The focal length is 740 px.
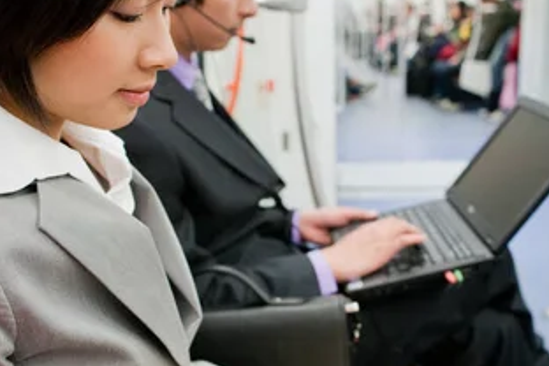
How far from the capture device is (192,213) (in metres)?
1.35

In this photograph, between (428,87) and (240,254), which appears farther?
(428,87)

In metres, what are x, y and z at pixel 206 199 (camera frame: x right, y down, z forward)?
(-0.12, 0.03, 1.32)

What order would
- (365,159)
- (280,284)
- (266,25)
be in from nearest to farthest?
(280,284), (266,25), (365,159)

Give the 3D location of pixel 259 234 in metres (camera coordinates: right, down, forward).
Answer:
(-0.03, 0.11, 1.56)

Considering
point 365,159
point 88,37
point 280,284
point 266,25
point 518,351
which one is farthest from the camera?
point 365,159

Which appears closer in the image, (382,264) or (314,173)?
(382,264)

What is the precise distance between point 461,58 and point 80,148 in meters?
4.60

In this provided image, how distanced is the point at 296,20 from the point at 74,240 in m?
1.39

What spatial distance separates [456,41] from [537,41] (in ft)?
1.86

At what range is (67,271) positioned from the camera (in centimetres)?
65

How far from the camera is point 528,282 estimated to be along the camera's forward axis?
313 cm

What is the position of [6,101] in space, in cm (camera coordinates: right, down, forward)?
(-24, -7, 69)

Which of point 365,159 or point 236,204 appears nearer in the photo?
point 236,204

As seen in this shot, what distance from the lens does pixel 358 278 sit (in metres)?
1.34

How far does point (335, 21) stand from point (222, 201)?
2.92m

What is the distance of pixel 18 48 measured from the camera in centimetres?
63

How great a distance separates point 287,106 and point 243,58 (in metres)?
0.37

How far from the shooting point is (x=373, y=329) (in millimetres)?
1397

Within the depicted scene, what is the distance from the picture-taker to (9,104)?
27.3 inches

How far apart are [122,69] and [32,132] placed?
0.10 metres

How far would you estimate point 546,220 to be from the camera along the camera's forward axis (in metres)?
4.00

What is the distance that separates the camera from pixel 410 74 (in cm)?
512
